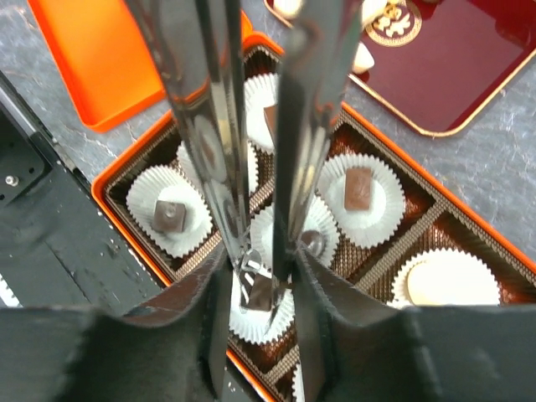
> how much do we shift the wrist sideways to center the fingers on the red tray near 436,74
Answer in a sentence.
Measured sideways from the fingers, the position of the red tray near 436,74 is 166 millimetres to the right.
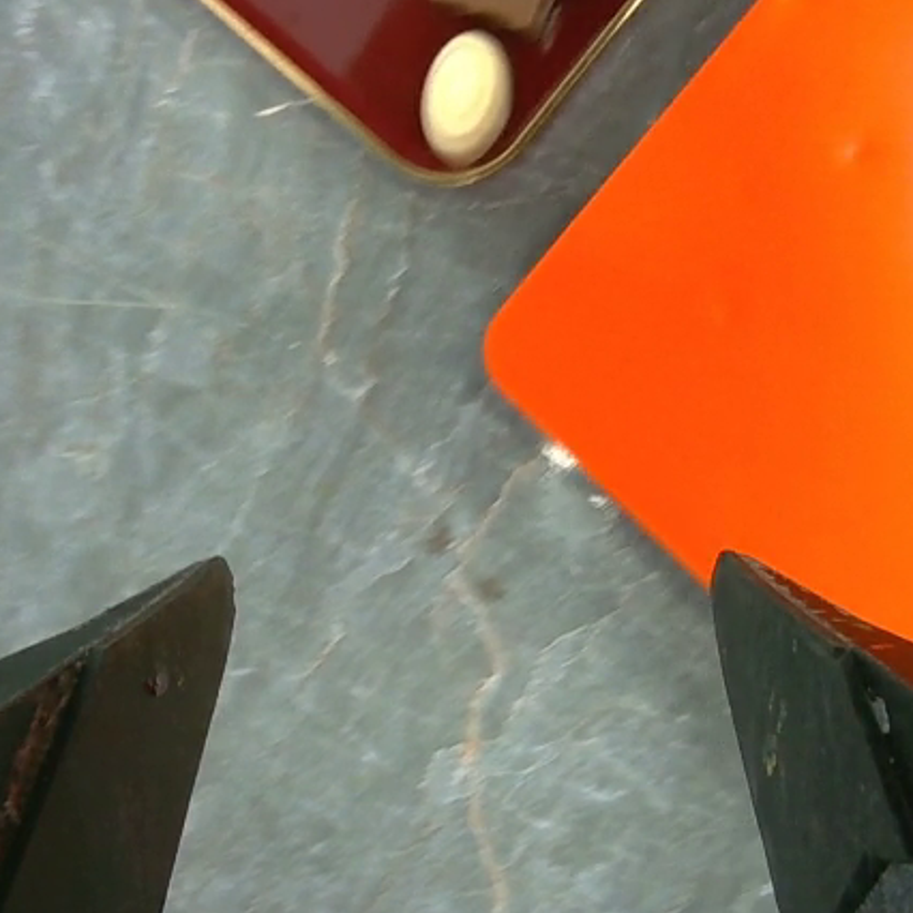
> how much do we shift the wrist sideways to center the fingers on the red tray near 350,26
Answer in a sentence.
Measured sideways from the fingers, the position of the red tray near 350,26 is 41 millimetres to the left.
